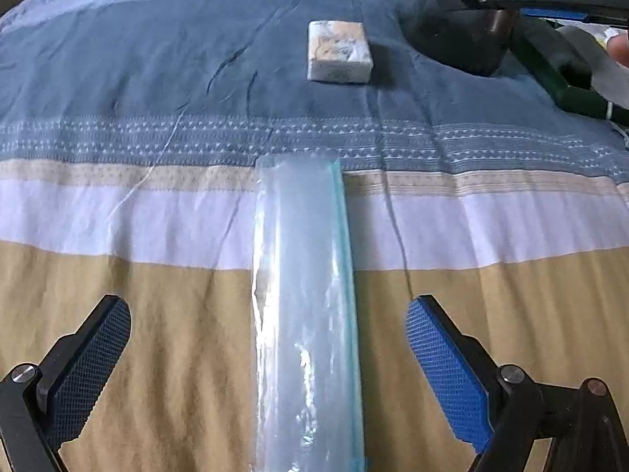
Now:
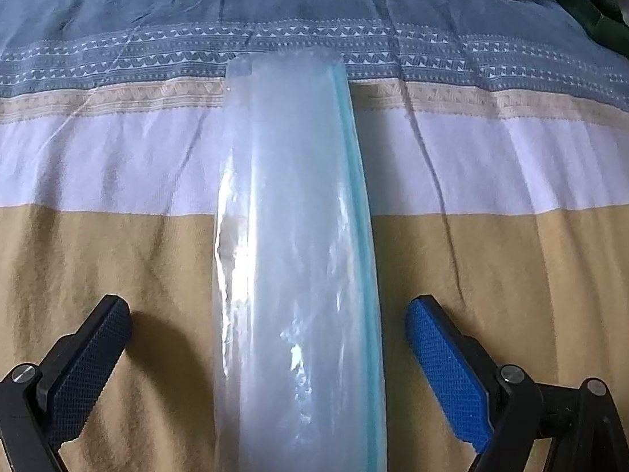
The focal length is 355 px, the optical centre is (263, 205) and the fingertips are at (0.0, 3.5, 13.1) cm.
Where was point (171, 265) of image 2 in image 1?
[219, 303]
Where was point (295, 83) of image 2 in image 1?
[305, 176]
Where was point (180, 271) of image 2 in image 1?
[226, 307]
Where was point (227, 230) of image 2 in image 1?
[260, 280]
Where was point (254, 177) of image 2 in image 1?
[278, 244]
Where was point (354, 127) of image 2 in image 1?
[345, 209]
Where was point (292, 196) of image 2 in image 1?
[302, 258]
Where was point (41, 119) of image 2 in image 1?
[108, 188]
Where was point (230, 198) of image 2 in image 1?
[262, 258]
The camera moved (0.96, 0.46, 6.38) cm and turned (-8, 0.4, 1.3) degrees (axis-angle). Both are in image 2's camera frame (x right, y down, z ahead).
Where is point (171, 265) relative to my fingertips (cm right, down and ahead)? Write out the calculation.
Match in image 1: (219, 303)
Lens distortion: small
Without the rotation = (219, 303) rotated by (8, -0.4, -1.3) degrees = (219, 252)
Shift in x = 219 - 171 = 48 px
Pixels from centre = 219 - 263 = -44 px
Depth = (focal length * move right - pixels from centre * move ahead) / shift = (355 * 0.96 - (-44) * 6.38) / 48 = (340.8 - (-280.72)) / 48 = 621.52 / 48 = 12.9 cm
Right of the camera ≈ -3.5 cm
Down from the camera ≈ 2.3 cm
Offset = (right, down, depth) - fingertips = (-3.5, 2.3, 12.9) - (0.0, 3.5, 13.1) = (-3.5, -1.2, -0.2) cm
Would closing now pinch that exact spot? maybe
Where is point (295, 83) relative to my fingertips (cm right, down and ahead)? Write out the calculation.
Match in image 1: (305, 176)
Lens distortion: too large to triangulate
Estimated depth ≈ 14.2 cm
Right of the camera ≈ 1.4 cm
Down from the camera ≈ -5.1 cm
Offset = (right, down, depth) - fingertips = (1.4, -5.1, 14.2) - (0.0, 3.5, 13.1) = (1.4, -8.6, 1.1) cm
Would closing now pinch that exact spot? no
